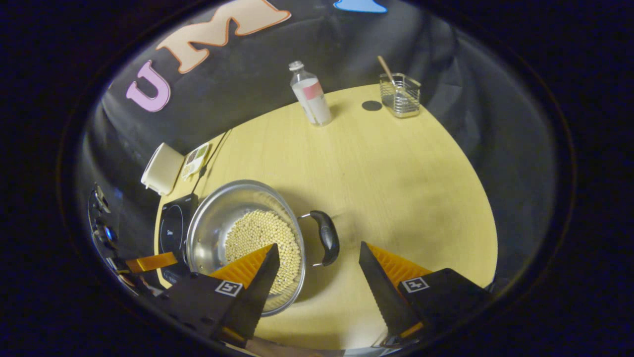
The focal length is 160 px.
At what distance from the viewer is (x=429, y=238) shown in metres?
0.188

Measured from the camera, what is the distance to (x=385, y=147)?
0.292 meters

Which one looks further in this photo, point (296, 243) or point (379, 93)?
point (379, 93)

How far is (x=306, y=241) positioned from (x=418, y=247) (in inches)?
7.16

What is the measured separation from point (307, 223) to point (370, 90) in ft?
1.550

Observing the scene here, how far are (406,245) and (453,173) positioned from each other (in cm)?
17.9

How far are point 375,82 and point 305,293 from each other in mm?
664

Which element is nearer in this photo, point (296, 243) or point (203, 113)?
point (296, 243)

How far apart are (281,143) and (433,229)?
39.7cm

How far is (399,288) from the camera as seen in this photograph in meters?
0.063

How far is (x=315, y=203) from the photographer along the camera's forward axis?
0.913ft

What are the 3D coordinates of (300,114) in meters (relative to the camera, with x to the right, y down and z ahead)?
(-0.052, -0.230, 0.435)

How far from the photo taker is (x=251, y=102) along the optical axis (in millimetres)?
442

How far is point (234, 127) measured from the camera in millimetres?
536

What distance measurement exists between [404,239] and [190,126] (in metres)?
0.786

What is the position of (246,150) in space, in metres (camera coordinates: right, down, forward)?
(-0.212, -0.107, 0.429)

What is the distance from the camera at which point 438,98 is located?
1.439ft

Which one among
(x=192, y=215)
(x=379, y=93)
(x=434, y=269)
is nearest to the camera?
(x=434, y=269)

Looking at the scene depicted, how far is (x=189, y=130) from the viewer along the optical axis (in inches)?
18.58

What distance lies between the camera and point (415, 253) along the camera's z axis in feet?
0.606

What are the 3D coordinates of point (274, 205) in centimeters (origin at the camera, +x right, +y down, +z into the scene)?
(-7.4, 4.4, 26.2)

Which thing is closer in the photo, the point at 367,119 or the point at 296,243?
the point at 296,243

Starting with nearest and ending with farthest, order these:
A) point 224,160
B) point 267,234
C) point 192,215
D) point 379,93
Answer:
point 267,234, point 192,215, point 379,93, point 224,160
